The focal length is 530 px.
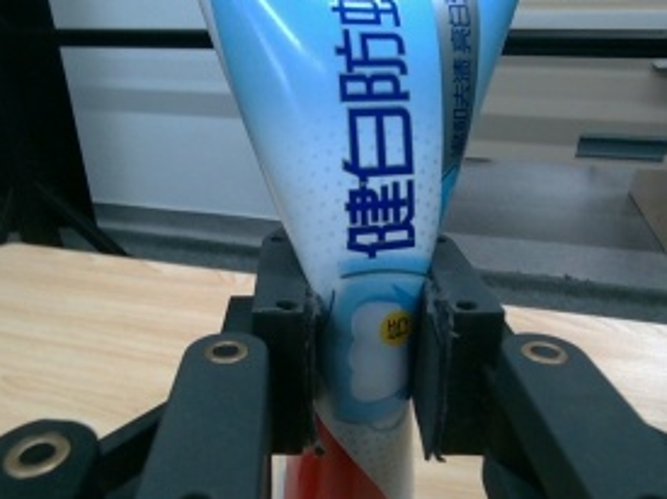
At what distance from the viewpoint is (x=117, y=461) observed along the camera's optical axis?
63 millimetres

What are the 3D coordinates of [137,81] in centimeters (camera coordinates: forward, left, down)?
(148.9, 57.2, -49.0)

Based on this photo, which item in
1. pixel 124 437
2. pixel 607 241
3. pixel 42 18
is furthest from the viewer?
pixel 607 241

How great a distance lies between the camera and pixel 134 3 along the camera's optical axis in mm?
1298

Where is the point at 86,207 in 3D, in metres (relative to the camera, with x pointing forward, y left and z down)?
(1.629, 0.786, -0.135)

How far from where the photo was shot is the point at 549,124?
139.3 centimetres

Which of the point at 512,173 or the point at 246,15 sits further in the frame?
the point at 512,173

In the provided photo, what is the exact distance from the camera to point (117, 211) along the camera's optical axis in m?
1.748

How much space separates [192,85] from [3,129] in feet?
1.644

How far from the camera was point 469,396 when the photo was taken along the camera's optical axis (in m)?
0.078

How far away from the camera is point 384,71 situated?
0.246 feet

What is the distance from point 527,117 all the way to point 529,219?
511 millimetres

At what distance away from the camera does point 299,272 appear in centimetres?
8.6

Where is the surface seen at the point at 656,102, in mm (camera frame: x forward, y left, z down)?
(1309, -785, -359)

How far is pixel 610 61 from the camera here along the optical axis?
50.31 inches

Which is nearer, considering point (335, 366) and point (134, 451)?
point (134, 451)

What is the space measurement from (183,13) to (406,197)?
140.0 cm

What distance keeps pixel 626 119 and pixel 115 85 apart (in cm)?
140.0

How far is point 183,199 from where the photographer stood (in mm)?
1690

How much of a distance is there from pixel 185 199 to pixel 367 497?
1.679 metres

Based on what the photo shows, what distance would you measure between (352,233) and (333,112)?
0.060 ft

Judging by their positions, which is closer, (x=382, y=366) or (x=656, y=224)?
(x=382, y=366)

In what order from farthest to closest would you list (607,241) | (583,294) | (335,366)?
(607,241), (583,294), (335,366)
